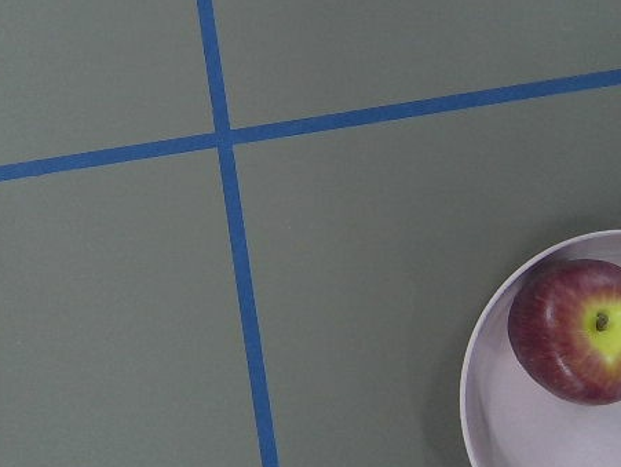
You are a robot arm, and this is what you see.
### Which sits in front relative to the camera, the point at <445, 448> or the apple @ <591, 329>?
The apple @ <591, 329>

### How far is the point at <254, 99> from me, looking through this camera? Don't use digits.
Forty-two centimetres

### The point at <592, 66> to the apple @ <591, 329>, how far? Don't use digits.
Eighteen centimetres

### The point at <84, 201> from the point at <445, 448>, distance? Don't use digits.
Twenty-eight centimetres

### Please tell me the depth of the point at <84, 201> as seen from the camera. Don't use digits.
Forty-one centimetres

### Is the point at <592, 66> less than 70 centimetres from the camera? Reply YES or NO.
YES

### What's the length of the vector from the point at <605, 6> to the point at <366, 296>? Don't use digits.
Twenty-five centimetres

### Work out how far the point at <605, 6> is from the camera's viewpoint. Don't use digits.
Forty-two centimetres

